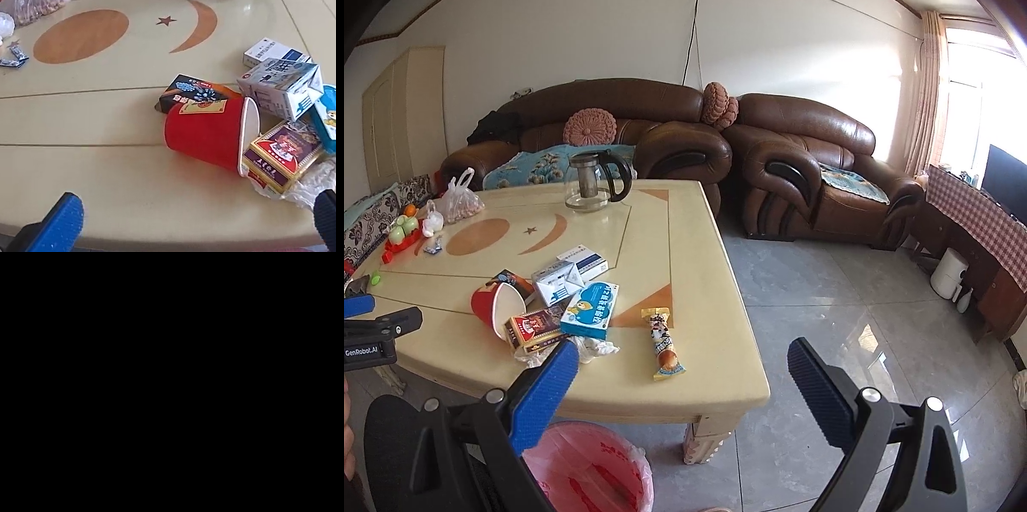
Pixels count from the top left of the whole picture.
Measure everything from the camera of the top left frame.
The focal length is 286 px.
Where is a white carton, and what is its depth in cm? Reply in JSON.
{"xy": [280, 86], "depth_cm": 29.1}
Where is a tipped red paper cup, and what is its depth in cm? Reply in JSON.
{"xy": [207, 135], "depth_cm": 26.8}
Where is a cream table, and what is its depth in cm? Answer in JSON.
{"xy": [88, 113], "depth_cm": 37.1}
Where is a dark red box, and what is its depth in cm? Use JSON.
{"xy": [286, 154], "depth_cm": 27.2}
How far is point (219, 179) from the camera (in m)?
0.296
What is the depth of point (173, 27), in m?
0.500
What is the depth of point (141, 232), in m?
0.262
